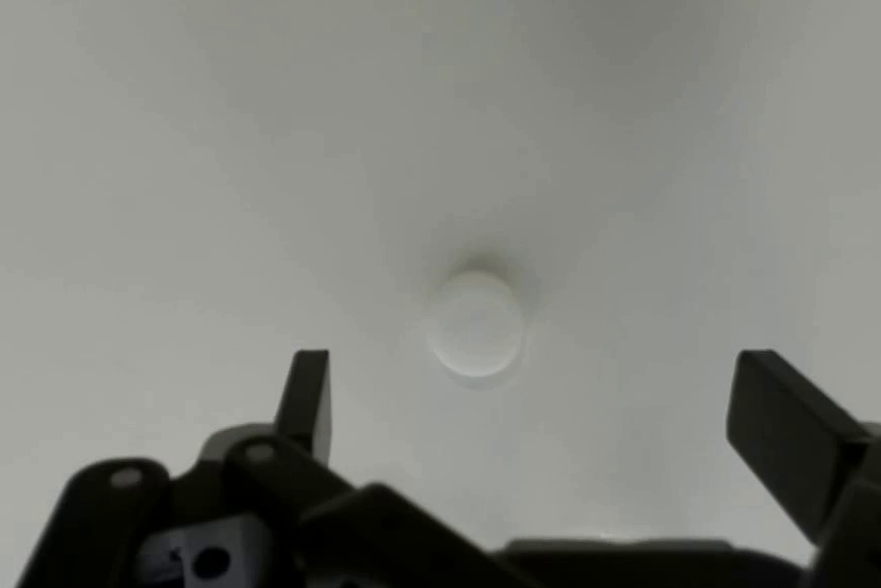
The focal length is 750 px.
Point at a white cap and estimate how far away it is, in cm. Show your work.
Location: (477, 324)
Opposite edges: (471, 377), (481, 270)
Size in pixels = √((481 − 471)² + (377 − 270)²) = 107 px
Actual size ≈ 3.2 cm
Depth = focal length × actual size / size in pixels = 750 × 3.2 / 107 = 22.4 cm
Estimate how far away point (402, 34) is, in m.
0.194
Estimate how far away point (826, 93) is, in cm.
18.8
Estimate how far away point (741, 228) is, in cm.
19.9
